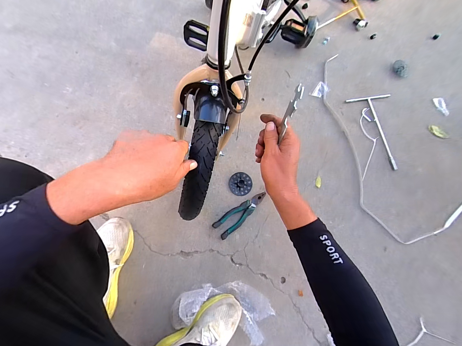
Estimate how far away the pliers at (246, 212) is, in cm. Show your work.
Opposite edges: (215, 228), (258, 193)
Actual size across the view ≈ 17.0 cm
Size in pixels = √((258 - 215)² + (228 - 193)²) = 55 px
Focal length ≈ 210 px
Distance = focal length · actual size / size in pixels = 210 · 17.0 / 55 = 64.9 cm
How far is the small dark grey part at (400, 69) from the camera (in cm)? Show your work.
Opposite edges: (399, 59), (399, 77)
Actual size across the view ≈ 6.7 cm
Size in pixels = 77 - 59 = 18 px
Distance = focal length · actual size / size in pixels = 210 · 6.7 / 18 = 78.2 cm
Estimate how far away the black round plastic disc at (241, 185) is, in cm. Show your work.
Opposite edges: (240, 171), (240, 196)
Actual size across the view ≈ 7.9 cm
Size in pixels = 196 - 171 = 25 px
Distance = focal length · actual size / size in pixels = 210 · 7.9 / 25 = 66.4 cm
